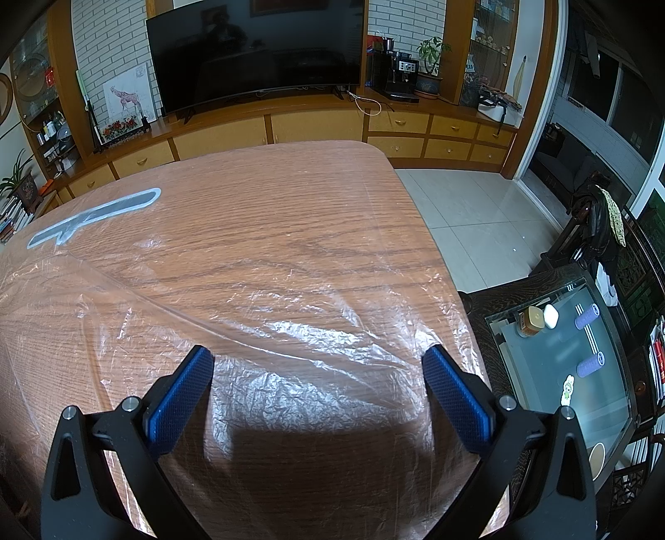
closer: the spot at <162, 370> or the spot at <283, 138>: the spot at <162, 370>
the spot at <456, 243> camera range: 1.223 m
depth of the spot at <483, 163>: 1.647 m
